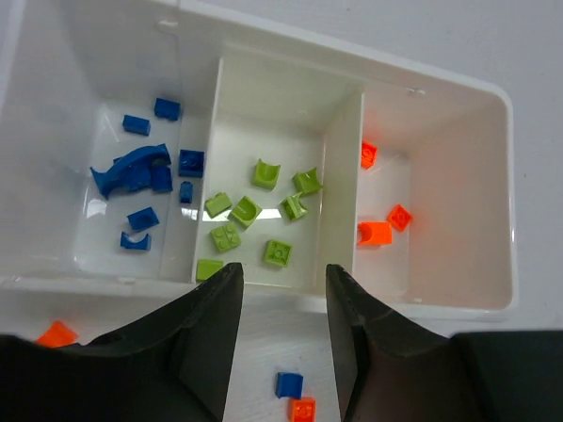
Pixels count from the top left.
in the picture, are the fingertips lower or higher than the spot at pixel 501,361 Higher
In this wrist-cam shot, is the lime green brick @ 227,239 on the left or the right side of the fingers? left
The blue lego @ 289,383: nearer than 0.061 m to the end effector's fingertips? No
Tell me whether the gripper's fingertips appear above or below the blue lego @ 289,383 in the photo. Above
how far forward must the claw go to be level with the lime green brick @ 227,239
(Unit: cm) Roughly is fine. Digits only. 7
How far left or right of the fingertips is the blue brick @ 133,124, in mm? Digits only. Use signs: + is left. +106
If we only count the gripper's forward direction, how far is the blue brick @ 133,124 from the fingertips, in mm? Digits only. 125
